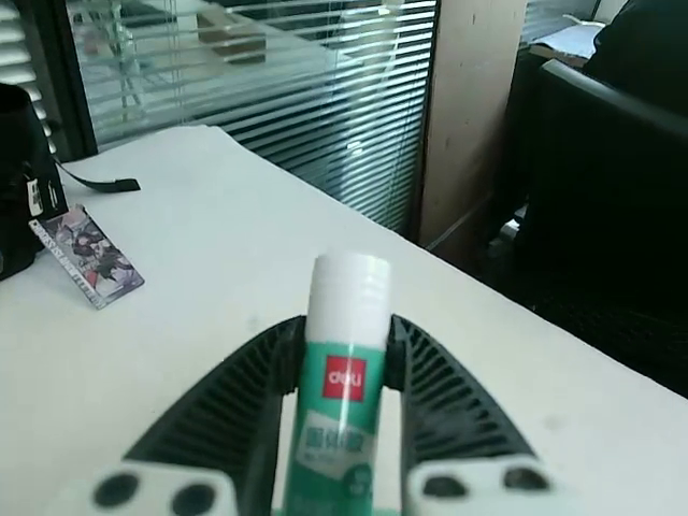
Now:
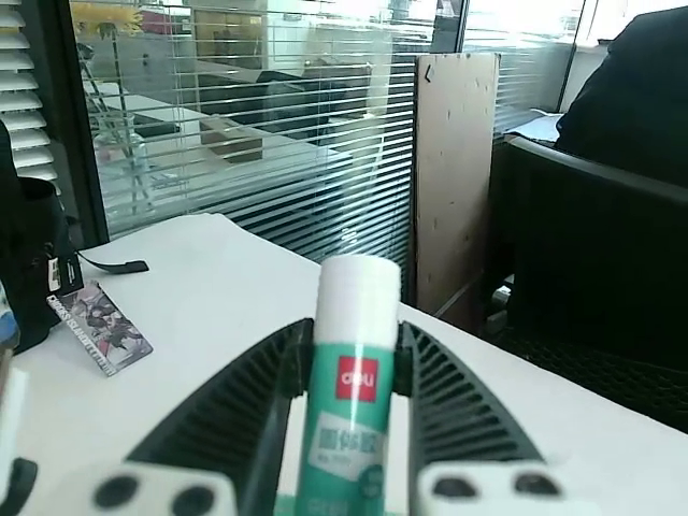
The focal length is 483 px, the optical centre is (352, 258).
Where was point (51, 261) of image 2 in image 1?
[30, 183]
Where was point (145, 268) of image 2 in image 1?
[136, 187]
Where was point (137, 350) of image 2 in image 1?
[127, 282]
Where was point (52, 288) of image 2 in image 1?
[33, 213]
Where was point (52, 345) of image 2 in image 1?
[37, 271]
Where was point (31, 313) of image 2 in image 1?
[13, 236]
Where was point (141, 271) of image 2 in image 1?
[132, 190]
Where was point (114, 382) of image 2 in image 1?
[104, 316]
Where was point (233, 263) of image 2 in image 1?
[231, 187]
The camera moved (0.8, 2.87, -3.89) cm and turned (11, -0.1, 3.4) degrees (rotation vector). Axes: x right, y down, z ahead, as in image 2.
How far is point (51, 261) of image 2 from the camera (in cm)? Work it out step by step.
Match in image 1: (30, 183)
Lens distortion: small
Corrected for the turn = (30, 183) rotated by (-11, 0.1, -3.4) degrees = (32, 295)
Shift in y = 295 - 261 = 34 px
Pixels from centre = 295 - 258 = 37 px
Depth = (focal length × move down - pixels from centre × move ahead) / shift = (483 × 2.87 - 37 × (-3.89)) / 34 = (1386.21 - (-143.93)) / 34 = 1530.14 / 34 = 45.0 cm
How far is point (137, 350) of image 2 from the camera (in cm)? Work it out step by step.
Match in image 1: (127, 282)
Lens distortion: small
Corrected for the turn = (127, 282) rotated by (-11, 0.1, -3.4) degrees = (126, 391)
Shift in y = 391 - 350 = 41 px
Pixels from centre = 391 - 258 = 133 px
Depth = (focal length × move down - pixels from centre × move ahead) / shift = (483 × 2.87 - 133 × (-3.89)) / 41 = (1386.21 - (-517.37)) / 41 = 1903.58 / 41 = 46.4 cm
